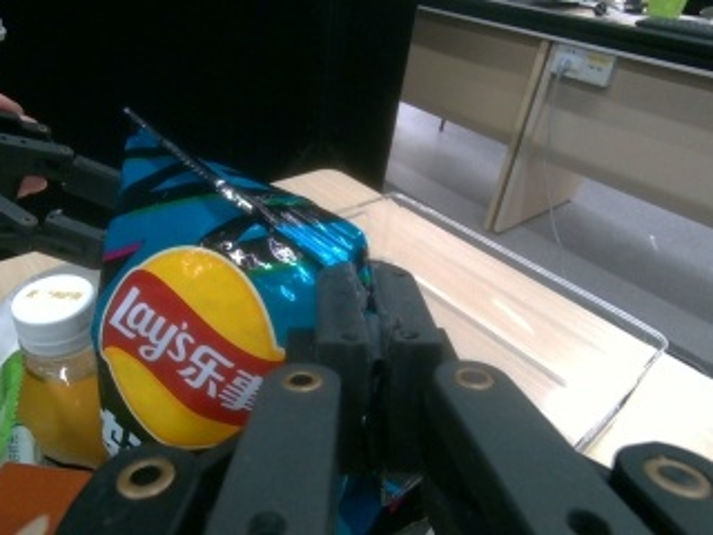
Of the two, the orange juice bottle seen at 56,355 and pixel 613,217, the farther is pixel 613,217.
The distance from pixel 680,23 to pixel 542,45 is 0.35 m.
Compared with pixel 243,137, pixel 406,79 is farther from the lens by 0.42 m.
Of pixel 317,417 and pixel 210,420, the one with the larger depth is pixel 210,420.
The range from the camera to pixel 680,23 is 1.41 m.
